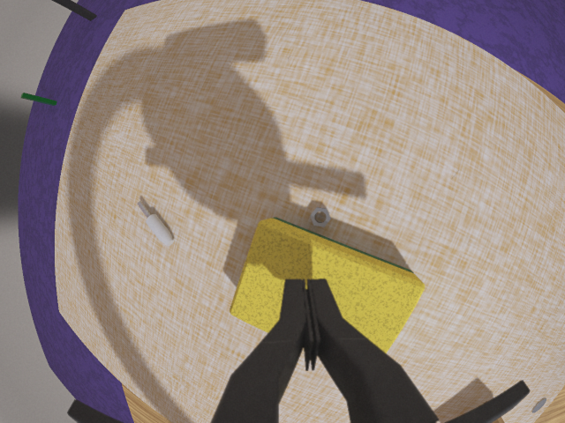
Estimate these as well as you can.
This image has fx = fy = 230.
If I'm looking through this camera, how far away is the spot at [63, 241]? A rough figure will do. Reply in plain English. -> The spot at [63, 241] appears at a camera distance of 8 inches.
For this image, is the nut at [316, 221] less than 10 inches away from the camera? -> Yes
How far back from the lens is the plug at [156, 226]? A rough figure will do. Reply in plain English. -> The scene depth at the plug at [156, 226] is 6 inches.
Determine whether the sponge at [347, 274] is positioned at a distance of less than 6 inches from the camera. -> Yes
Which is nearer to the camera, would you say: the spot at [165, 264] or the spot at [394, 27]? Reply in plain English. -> Between the spot at [165, 264] and the spot at [394, 27], the one that comes first in depth is the spot at [394, 27].
